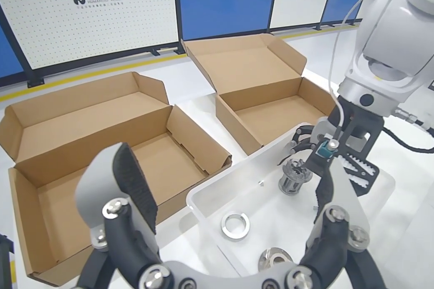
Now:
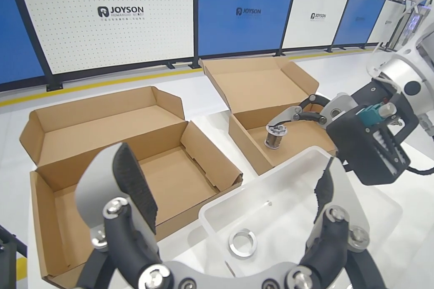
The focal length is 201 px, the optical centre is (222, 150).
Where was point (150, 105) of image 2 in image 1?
[132, 92]
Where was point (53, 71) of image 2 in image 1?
[32, 66]
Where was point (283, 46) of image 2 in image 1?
[271, 25]
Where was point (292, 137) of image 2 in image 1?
[281, 115]
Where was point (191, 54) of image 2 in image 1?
[176, 39]
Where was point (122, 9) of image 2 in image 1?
out of view
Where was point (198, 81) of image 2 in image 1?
[184, 67]
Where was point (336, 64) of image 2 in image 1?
[325, 42]
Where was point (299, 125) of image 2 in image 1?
[287, 103]
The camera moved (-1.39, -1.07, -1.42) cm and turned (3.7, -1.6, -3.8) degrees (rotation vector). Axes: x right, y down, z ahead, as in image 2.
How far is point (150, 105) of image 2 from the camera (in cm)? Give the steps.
Same point in image 1: (132, 92)
Lens distortion: small
Corrected for the turn = (132, 92) rotated by (-3.7, 1.6, 3.8) degrees = (144, 101)
Disparity in x = 144 - 150 = -6 px, too small to triangulate
Estimated depth ~ 62.3 cm
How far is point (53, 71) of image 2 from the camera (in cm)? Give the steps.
Same point in image 1: (32, 66)
Lens distortion: too large to triangulate
Estimated depth ~ 172.1 cm
